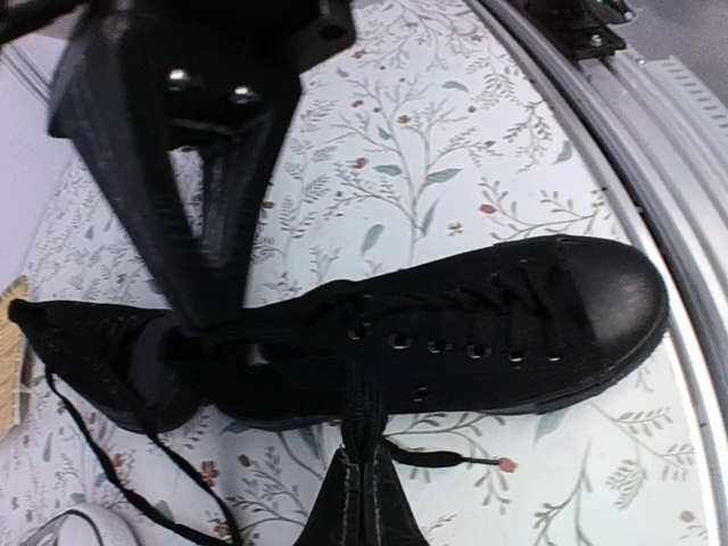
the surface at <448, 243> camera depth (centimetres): 23.5
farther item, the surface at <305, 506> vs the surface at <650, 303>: surface at <305, 506>
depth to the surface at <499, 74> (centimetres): 30.1
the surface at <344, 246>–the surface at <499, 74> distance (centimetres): 21.2
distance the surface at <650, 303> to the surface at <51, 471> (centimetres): 45.8
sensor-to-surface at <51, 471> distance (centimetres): 24.3
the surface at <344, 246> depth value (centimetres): 25.9
